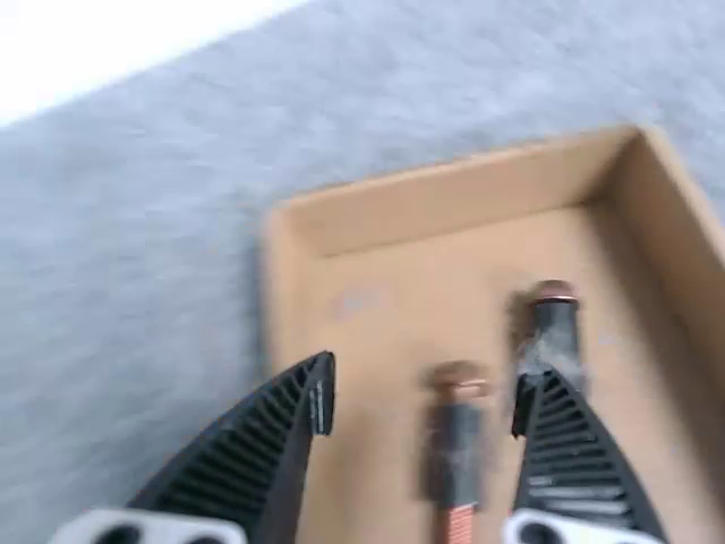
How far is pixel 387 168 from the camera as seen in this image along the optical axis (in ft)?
0.883

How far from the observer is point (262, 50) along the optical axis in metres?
0.339

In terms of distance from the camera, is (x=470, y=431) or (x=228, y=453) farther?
(x=470, y=431)

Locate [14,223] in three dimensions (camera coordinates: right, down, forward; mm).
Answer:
(-210, -28, 296)

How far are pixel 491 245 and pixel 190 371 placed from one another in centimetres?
14.6

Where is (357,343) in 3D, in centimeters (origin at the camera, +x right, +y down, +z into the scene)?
(-0.8, 3.1, 21.9)

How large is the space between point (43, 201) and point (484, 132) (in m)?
0.257

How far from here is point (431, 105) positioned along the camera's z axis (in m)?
0.287

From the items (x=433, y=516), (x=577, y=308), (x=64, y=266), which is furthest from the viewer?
(x=64, y=266)

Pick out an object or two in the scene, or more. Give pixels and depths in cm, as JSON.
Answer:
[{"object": "cardboard box", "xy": [453, 198], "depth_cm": 21.8}]

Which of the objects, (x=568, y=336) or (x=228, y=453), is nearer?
(x=228, y=453)

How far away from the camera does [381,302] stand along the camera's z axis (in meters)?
0.227

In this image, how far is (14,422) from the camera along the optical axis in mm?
229

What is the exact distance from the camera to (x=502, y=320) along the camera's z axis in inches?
8.43

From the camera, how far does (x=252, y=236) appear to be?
0.857 feet

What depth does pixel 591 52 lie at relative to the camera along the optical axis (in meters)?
0.286

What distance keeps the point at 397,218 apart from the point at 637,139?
101mm

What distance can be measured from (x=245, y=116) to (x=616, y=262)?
0.222 meters
